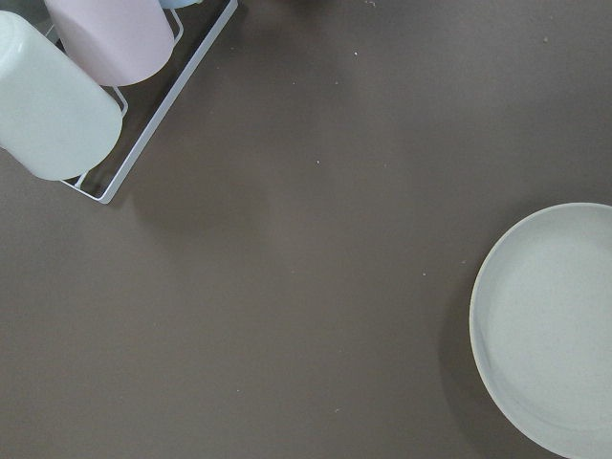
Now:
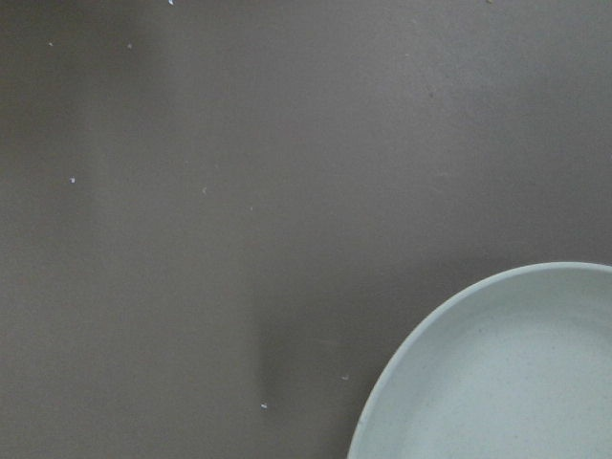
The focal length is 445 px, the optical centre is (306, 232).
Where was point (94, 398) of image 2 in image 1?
[339, 278]
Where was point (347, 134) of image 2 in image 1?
[460, 148]
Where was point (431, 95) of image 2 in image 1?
[508, 125]
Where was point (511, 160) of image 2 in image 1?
[552, 164]
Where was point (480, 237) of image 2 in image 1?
[532, 207]
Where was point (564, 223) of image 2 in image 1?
[580, 201]
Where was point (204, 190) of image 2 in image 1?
[385, 178]
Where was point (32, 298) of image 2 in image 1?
[305, 231]
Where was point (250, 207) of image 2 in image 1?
[409, 188]
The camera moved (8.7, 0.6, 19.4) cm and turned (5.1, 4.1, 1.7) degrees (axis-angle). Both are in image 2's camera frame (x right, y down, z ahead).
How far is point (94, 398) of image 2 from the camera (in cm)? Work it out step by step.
Same point in image 1: (339, 278)
Lens distortion: small
With the camera's turn undone = (339, 278) rotated by (-5.1, -4.1, -1.7) degrees = (309, 318)
Shift in x = 309 - 94 = 215 px
Pixels from centre = 309 - 306 = 3 px
Depth = (focal length × move right - pixels from centre × move ahead) / shift = (445 × 8.7 - 3 × 19.4) / 215 = (3871.5 - 58.2) / 215 = 3813.3 / 215 = 17.7 cm
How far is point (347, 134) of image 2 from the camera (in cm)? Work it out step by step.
Same point in image 1: (460, 148)
Lens distortion: small
With the camera's turn undone = (460, 148) rotated by (-5.1, -4.1, -1.7) degrees = (422, 186)
Shift in x = 422 - 347 = 75 px
Pixels from centre = 422 - 306 = 116 px
Depth = (focal length × move right - pixels from centre × move ahead) / shift = (445 × 8.7 - 116 × 19.4) / 75 = (3871.5 - 2250.4) / 75 = 1621.1 / 75 = 21.6 cm
